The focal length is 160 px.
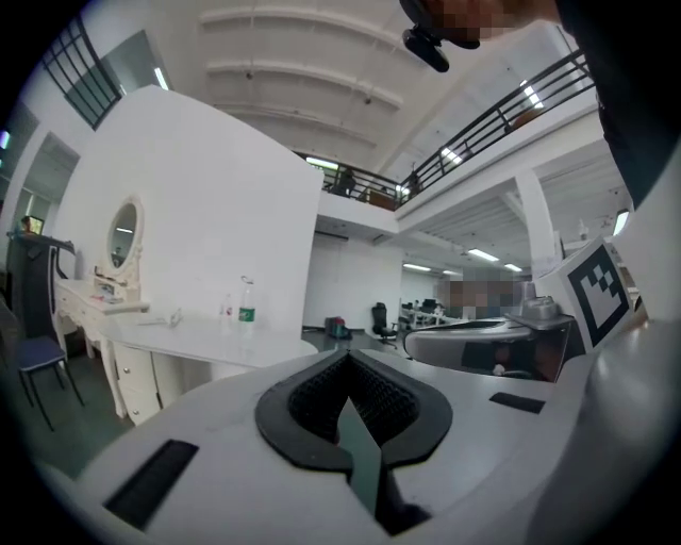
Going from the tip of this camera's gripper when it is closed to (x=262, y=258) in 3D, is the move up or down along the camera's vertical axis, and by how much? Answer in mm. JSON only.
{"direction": "up", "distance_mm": 141}

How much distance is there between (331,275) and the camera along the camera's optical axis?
3698mm

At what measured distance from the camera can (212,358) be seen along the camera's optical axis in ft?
1.532

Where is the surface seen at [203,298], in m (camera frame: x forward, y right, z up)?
(0.839, -0.922, -0.178)

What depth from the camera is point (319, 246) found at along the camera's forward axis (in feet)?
12.007

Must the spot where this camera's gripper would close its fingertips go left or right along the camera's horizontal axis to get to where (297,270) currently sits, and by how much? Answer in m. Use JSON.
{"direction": "left", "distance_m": 0.335}

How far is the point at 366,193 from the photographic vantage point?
3.145 meters

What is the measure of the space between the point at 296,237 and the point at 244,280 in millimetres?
449

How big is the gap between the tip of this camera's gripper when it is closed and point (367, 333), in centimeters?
408.1

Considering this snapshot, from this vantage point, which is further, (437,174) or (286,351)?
(437,174)

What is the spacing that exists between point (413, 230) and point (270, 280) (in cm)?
273.4

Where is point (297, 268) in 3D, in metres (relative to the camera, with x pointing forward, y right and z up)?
(1.068, -0.328, 0.018)

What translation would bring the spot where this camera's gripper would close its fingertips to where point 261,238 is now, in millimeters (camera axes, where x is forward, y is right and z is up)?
(877, -569, 270)

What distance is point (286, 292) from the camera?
1028 mm

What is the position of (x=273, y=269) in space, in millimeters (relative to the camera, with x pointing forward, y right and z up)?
(1007, -472, 10)

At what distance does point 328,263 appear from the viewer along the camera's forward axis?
3.691 metres

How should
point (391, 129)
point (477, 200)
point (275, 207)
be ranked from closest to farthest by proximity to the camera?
1. point (275, 207)
2. point (477, 200)
3. point (391, 129)

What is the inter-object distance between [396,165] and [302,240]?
13.712ft

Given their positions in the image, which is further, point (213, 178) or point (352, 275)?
point (352, 275)

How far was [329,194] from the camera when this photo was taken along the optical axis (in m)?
2.791

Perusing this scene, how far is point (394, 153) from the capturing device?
3.412 meters

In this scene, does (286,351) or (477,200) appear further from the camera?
(477,200)

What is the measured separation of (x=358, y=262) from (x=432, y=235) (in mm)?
1978

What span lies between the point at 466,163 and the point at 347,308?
11.489 ft

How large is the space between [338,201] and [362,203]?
0.464m

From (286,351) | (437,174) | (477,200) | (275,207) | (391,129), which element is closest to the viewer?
(286,351)

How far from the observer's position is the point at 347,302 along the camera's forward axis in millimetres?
3780
